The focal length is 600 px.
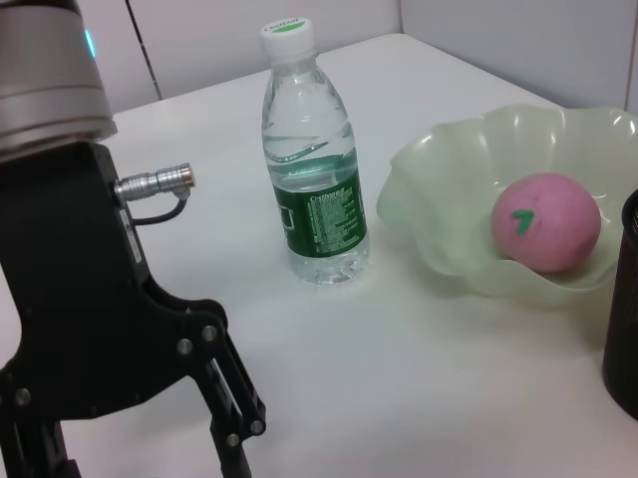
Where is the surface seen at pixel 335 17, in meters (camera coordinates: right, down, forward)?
(0.014, -0.309, 0.839)

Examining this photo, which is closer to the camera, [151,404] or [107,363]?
[107,363]

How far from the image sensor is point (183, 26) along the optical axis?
0.797 meters

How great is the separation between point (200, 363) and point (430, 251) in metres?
0.189

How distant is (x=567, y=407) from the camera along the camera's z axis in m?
0.321

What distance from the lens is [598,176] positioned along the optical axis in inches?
18.02

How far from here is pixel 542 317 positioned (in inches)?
14.77

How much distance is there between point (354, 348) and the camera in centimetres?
38.0

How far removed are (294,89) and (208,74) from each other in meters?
0.517

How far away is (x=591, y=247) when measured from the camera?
0.385 meters

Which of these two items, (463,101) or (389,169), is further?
(463,101)

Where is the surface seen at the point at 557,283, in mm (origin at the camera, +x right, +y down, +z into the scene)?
(150, 28, 393)

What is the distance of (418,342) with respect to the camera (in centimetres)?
37.5

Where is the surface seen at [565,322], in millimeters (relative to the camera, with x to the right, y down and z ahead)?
(146, 49, 369)

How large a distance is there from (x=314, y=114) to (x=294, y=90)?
18 millimetres

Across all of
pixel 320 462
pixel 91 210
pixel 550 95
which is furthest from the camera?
pixel 550 95

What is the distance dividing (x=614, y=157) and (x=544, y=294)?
0.162 metres

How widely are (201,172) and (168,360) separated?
404 mm

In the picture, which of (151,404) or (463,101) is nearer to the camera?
(151,404)

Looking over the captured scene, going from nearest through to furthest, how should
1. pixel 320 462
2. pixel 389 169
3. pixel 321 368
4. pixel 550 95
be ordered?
1. pixel 320 462
2. pixel 321 368
3. pixel 389 169
4. pixel 550 95

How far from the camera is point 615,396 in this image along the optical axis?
318 mm

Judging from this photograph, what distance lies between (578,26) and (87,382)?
1.713ft

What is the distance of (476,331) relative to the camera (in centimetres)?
37.5
